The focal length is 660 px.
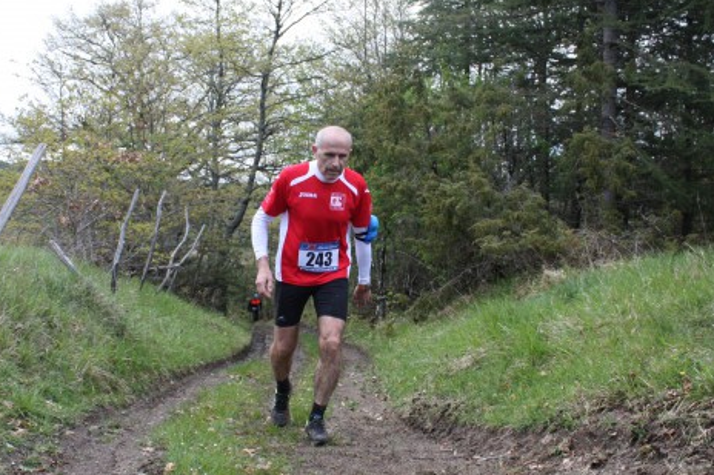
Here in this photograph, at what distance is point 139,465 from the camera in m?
4.97

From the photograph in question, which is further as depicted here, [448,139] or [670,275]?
[448,139]

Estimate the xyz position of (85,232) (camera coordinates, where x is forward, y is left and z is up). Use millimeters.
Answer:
(14869, 6246, 108)

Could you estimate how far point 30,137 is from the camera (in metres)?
20.2

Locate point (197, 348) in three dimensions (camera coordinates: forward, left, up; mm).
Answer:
(12690, 3096, -2150)

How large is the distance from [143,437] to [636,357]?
426 cm

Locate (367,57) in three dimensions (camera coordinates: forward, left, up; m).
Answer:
(28.20, -0.39, 7.60)

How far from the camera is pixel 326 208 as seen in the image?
5.72m

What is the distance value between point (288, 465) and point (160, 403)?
3734 mm

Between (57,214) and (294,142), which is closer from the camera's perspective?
(57,214)

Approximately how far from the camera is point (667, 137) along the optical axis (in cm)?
1847

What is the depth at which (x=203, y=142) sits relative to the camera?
25447mm

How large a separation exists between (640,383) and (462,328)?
4.76m

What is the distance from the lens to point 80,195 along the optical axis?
15088mm

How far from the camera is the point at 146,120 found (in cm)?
2427

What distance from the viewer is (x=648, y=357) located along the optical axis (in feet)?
16.3

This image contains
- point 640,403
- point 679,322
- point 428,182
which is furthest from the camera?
point 428,182

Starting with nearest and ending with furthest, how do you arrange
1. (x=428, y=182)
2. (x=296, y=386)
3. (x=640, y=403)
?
(x=640, y=403) < (x=296, y=386) < (x=428, y=182)

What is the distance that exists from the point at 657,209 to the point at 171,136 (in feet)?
52.2

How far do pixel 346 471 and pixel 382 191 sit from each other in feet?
40.0

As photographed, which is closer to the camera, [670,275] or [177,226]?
[670,275]

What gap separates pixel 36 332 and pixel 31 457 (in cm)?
251

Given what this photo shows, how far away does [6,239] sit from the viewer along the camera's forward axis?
36.5ft
